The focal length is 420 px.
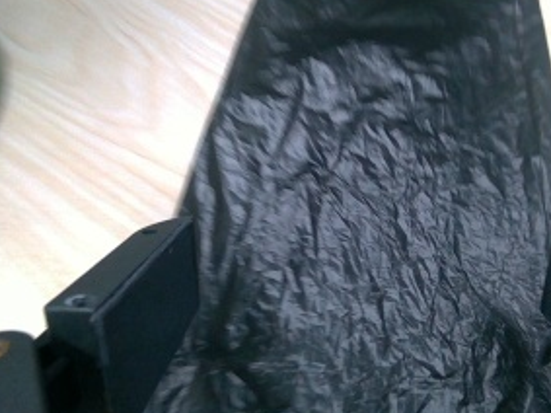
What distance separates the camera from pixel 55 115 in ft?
0.523

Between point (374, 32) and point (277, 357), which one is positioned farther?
point (374, 32)

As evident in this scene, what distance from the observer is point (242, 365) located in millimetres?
109

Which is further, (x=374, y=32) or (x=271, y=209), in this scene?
(x=374, y=32)

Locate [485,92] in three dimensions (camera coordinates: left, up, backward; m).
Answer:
(-0.075, 0.041, -0.143)

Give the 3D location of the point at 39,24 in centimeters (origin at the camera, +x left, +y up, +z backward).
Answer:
(9.7, 7.6, -18.8)

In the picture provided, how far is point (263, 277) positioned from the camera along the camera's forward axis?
0.119 meters

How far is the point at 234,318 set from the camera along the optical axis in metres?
0.115

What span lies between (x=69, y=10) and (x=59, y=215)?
10.5 centimetres

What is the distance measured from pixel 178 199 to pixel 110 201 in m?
0.021

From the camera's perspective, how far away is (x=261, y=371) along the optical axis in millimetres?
107

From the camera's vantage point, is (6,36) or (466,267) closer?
(466,267)

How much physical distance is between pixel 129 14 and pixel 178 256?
0.475 feet

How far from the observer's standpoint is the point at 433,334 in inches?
4.14

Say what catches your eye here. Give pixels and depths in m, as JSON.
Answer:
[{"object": "crinkly black plastic bag", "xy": [384, 197], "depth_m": 0.127}]

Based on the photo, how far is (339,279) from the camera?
116 millimetres

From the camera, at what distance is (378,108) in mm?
145

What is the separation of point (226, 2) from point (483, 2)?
0.109 metres
